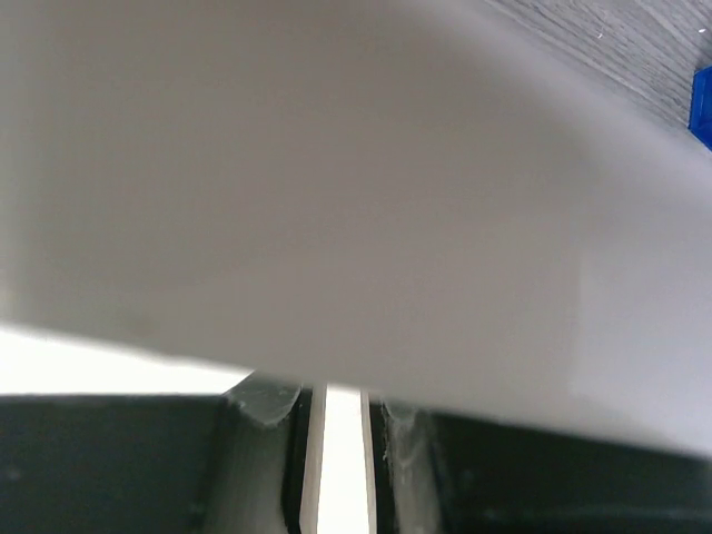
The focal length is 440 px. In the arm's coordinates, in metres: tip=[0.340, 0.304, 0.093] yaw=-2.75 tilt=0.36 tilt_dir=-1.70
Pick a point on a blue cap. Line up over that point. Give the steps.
Blue cap: at (703, 134)
Going straight down, the gripper lands at: (317, 230)
Gap right in the picture ~ 0.195 m
Gap up in the picture ~ 0.037 m
Picture right, in the arm's axes = (cos(yaw), sin(yaw)) = (cos(-2.75), sin(-2.75)) = (-0.924, -0.382)
Picture up, in the arm's axes = (-sin(yaw), cos(yaw)) = (0.382, -0.924)
Move = gap right * picture right + gap up * picture up = 0.195 * (-0.924, -0.382) + 0.037 * (0.382, -0.924) = (-0.166, -0.109) m
New position = tip + move = (0.340, 0.304) + (-0.166, -0.109) = (0.174, 0.195) m
Length of the move = sqrt((-0.166)**2 + (-0.109)**2) = 0.199 m
Lined up before moving (within 0.02 m)? 0.199 >= 0.02, so no
